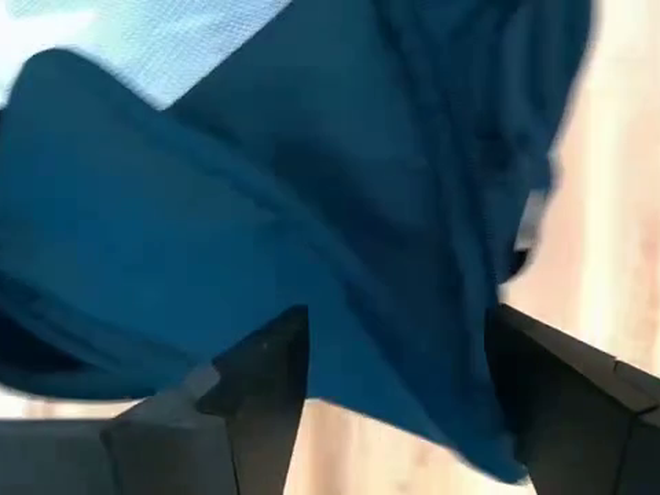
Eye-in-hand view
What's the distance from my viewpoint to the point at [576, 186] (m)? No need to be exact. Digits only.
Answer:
0.26
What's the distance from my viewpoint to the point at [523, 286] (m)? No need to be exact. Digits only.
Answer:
0.27
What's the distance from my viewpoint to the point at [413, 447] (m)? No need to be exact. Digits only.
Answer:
0.29
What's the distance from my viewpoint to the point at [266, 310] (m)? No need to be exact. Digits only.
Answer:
0.20
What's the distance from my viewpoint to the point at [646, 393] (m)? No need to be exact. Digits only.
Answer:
0.06
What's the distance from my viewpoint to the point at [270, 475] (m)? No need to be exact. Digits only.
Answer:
0.08
